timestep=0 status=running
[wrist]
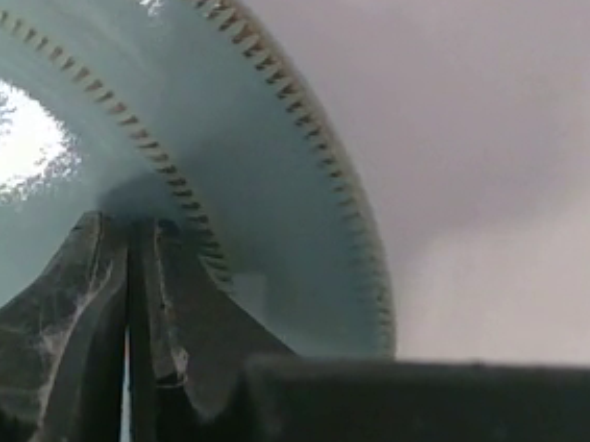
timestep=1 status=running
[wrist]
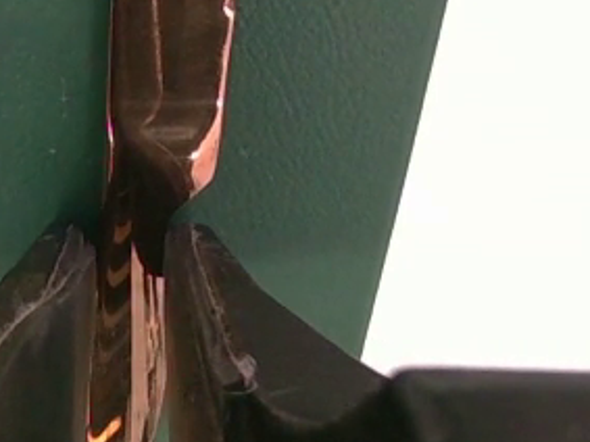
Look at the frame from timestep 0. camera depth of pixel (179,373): 78 millimetres
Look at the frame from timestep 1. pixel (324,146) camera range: 158 millimetres
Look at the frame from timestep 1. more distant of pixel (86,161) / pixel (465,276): pixel (465,276)
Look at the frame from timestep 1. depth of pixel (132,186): 136 millimetres
